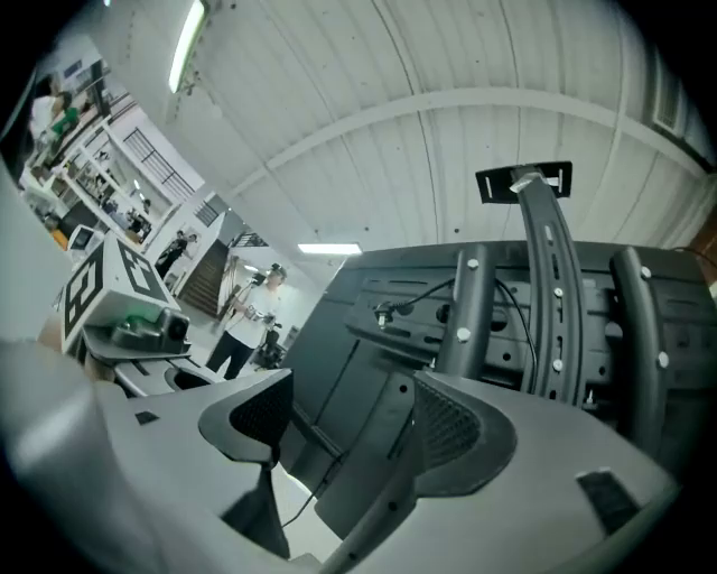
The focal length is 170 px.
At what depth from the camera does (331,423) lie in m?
0.29

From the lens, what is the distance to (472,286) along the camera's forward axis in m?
0.18

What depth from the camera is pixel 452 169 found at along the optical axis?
1.17 metres

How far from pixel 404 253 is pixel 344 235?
7.413ft

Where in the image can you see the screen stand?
(550, 302)

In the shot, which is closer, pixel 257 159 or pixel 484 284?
pixel 484 284

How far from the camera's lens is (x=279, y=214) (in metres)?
2.74

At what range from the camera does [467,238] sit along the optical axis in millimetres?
1696

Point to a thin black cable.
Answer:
(418, 298)

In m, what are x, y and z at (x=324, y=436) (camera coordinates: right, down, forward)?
(-0.063, 0.295, 0.274)

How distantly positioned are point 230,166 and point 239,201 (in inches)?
32.45

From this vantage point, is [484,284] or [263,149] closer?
[484,284]

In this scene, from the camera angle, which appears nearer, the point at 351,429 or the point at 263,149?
the point at 351,429

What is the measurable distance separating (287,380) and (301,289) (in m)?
4.80

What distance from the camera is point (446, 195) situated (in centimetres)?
140.9

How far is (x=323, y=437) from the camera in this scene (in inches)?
10.73

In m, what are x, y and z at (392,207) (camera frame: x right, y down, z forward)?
(0.417, -0.921, 1.822)

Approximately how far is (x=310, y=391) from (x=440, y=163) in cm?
175.1

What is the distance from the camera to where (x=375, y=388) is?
11.63 inches
